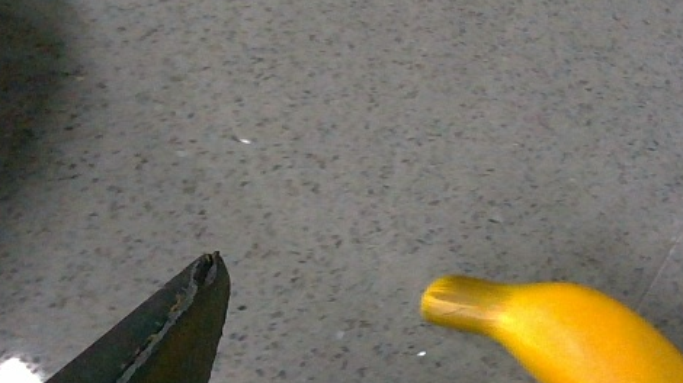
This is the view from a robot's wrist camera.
To be level with the banana at (606, 375), the gripper must still advance 3 cm.
For a straight-on approach to the banana at (606, 375), shift the end effector 5 cm right and 7 cm down.
